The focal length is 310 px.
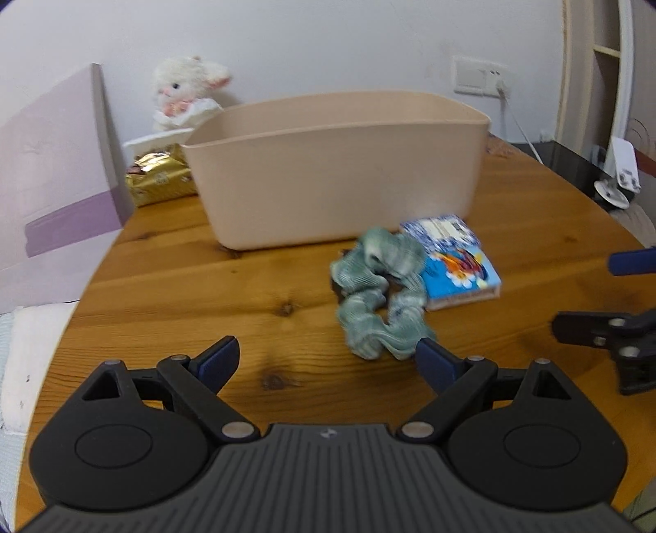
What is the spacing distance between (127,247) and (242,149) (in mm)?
243

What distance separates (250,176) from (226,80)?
0.364 meters

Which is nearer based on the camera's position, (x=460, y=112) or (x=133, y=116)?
(x=460, y=112)

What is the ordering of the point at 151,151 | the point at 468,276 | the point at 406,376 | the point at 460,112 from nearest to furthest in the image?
the point at 406,376 < the point at 468,276 < the point at 460,112 < the point at 151,151

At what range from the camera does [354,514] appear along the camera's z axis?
37 mm

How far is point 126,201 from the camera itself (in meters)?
0.586

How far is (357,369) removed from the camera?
0.639 ft

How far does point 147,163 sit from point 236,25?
0.337 m

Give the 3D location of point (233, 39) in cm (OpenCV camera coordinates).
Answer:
(-19.0, -45.7, 46.9)

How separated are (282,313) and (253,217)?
9.2 cm

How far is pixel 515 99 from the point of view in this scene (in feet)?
2.015

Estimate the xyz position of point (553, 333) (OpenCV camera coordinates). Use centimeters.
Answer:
(13.1, 3.9, 14.0)

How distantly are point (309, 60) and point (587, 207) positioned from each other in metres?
0.580

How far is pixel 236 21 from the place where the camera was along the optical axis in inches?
17.45

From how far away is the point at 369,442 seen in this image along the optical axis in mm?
56

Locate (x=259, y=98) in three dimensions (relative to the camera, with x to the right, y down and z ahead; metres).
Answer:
(-0.145, -0.352, 0.561)

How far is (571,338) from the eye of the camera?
0.416 feet

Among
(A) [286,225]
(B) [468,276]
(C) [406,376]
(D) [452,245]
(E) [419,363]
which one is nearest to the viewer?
(E) [419,363]

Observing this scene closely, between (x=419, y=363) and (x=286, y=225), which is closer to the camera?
(x=419, y=363)

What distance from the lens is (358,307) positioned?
0.631 feet

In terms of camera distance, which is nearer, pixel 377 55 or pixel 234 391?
pixel 234 391

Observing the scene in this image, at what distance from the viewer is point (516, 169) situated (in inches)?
17.12

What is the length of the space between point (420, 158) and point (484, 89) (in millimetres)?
582
